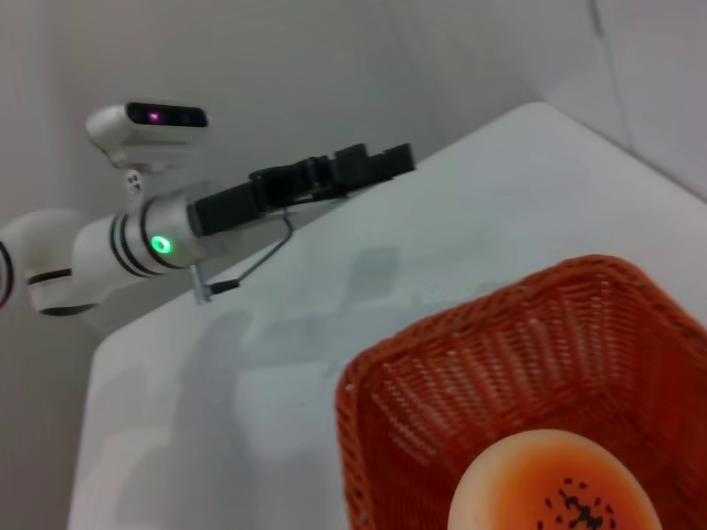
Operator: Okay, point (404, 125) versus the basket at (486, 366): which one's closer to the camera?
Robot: The basket at (486, 366) is closer to the camera.
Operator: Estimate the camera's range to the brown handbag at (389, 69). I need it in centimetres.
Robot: There isn't a brown handbag in this view.
